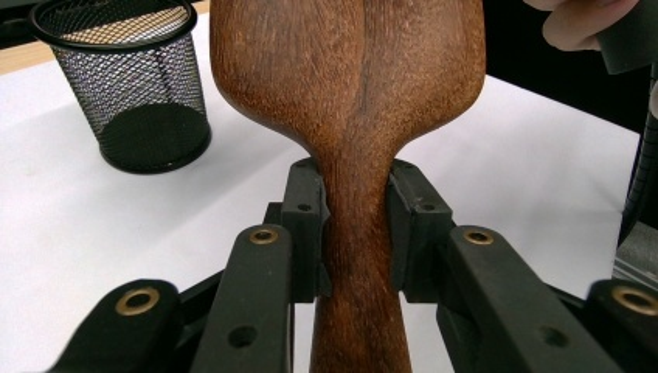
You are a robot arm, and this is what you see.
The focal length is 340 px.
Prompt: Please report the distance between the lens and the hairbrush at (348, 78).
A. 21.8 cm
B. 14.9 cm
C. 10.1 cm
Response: C

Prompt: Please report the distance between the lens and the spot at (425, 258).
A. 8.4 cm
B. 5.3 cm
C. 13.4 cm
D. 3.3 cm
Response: A

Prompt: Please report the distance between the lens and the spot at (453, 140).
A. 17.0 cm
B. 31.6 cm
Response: B

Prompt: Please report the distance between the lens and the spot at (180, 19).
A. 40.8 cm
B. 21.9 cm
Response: B

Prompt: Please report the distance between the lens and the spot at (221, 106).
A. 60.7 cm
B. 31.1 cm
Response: B

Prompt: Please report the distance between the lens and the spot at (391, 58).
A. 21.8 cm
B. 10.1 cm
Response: B

